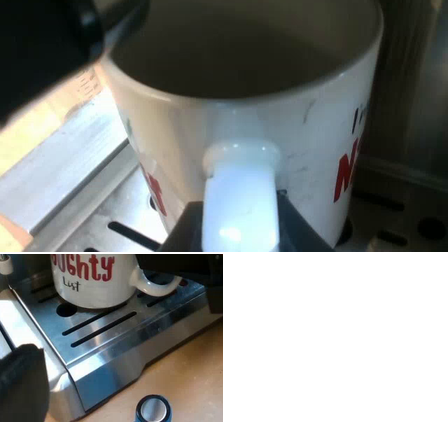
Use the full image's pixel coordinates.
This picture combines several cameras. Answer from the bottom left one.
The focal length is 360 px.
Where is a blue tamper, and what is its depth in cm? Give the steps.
Position in the image: (151, 409)
Endpoints: (136, 408), (171, 408)
Apparent span = 171 - 136 = 35 px
True span: about 2.4 cm
Distance = focal length * true span / apparent span = 360 * 2.4 / 35 = 24.7 cm
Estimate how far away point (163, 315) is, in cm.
33.1
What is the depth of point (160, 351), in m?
0.338
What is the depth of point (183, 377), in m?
0.347
